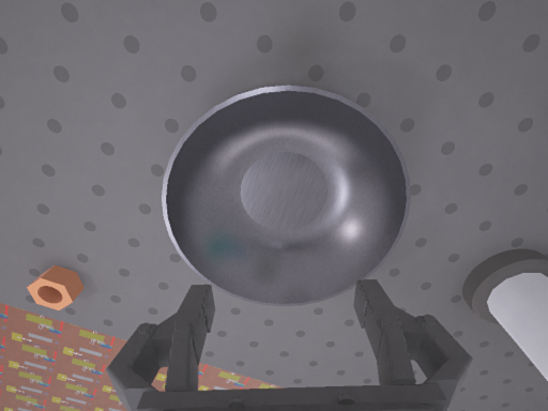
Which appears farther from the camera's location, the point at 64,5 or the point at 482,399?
the point at 482,399

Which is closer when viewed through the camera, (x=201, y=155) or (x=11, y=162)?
(x=201, y=155)

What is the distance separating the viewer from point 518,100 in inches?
8.63

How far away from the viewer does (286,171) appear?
0.24m

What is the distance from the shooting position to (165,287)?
1.013ft

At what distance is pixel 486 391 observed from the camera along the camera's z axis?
39.6 cm

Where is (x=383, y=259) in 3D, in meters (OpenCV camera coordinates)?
(0.091, 0.045, 0.232)

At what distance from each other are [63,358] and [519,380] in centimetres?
184.9

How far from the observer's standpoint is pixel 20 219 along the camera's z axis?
27.0 centimetres

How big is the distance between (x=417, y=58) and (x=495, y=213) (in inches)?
6.55

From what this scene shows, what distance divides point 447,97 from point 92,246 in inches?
13.77

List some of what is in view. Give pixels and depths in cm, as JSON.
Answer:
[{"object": "nut", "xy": [59, 280], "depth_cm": 28.3}, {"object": "bowl", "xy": [286, 195], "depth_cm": 25.3}]

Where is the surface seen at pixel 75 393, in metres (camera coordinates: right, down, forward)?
(-1.121, 1.061, 1.581)

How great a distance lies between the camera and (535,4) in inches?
7.53

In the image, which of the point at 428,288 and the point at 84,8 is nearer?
the point at 84,8

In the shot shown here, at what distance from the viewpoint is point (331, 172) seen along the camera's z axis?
0.795 ft

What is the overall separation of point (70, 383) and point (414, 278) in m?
1.99

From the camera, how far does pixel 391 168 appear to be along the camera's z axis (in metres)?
0.21
